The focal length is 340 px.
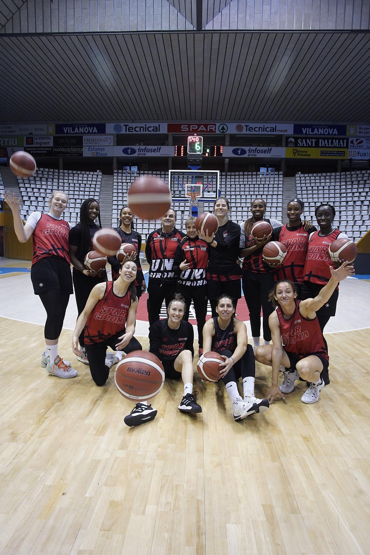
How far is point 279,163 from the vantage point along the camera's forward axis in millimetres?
17781

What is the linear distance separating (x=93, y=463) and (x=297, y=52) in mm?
12293

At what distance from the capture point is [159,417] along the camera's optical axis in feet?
8.49

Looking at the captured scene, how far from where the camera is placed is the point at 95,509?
1653 mm

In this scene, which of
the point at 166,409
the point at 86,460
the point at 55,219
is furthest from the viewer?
the point at 55,219

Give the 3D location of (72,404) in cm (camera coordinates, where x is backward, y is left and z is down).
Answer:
(-274, 90, 101)

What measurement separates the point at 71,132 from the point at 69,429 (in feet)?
57.0

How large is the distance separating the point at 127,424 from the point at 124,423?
0.10 meters

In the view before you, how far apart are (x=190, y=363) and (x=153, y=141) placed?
16323mm

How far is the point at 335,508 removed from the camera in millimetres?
1683

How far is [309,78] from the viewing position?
11.9m

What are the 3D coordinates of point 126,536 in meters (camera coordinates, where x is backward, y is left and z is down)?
(-1.50, 0.25, 1.13)

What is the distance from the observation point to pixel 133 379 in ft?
7.42

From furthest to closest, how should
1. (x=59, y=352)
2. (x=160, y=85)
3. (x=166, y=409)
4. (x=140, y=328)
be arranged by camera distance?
(x=160, y=85), (x=140, y=328), (x=59, y=352), (x=166, y=409)

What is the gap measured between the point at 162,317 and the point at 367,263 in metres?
9.67

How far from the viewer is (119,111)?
50.6ft

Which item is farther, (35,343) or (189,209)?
(189,209)

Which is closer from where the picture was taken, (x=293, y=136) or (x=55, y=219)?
(x=55, y=219)

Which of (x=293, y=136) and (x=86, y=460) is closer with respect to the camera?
(x=86, y=460)

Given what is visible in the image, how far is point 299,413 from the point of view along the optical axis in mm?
2658

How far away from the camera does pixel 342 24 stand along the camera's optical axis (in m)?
9.38

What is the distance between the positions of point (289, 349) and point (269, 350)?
0.17 meters

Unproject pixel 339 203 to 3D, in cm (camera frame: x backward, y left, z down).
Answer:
(-1496, -672, -323)
